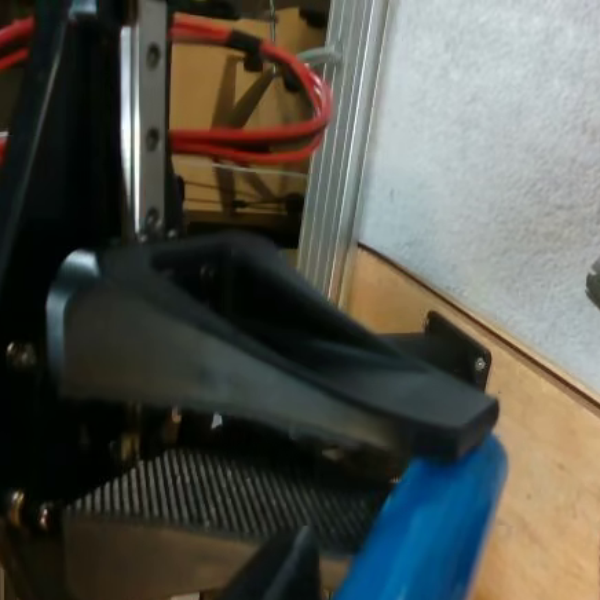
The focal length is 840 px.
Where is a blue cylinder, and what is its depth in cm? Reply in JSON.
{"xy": [402, 595], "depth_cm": 10.6}
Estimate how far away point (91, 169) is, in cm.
16.5
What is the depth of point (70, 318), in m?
0.147
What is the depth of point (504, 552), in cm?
53.3
